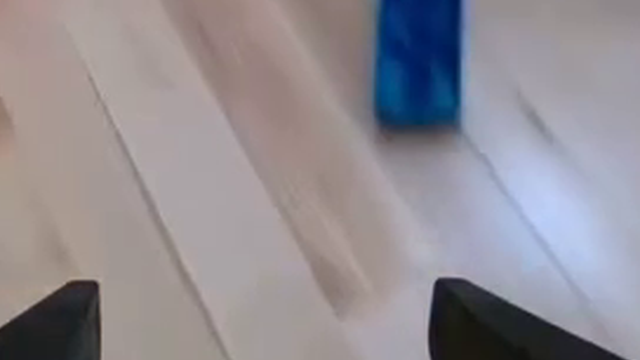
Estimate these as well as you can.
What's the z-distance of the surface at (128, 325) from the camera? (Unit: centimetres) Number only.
30.3
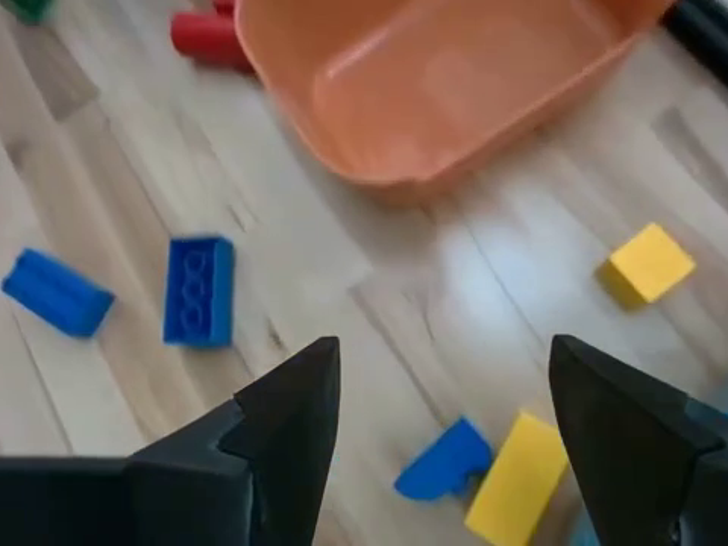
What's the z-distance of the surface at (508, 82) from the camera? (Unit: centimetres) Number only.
29.7
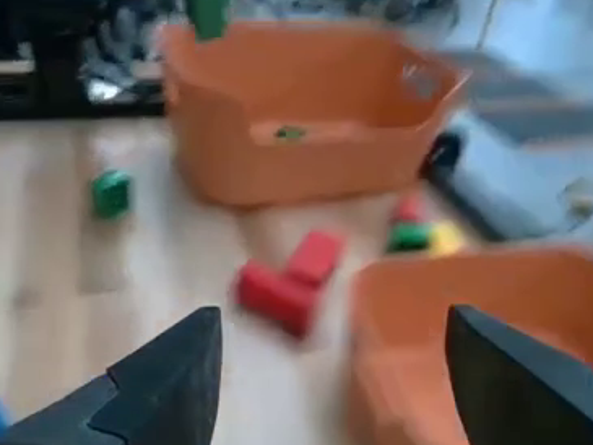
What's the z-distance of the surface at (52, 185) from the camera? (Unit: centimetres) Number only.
48.0
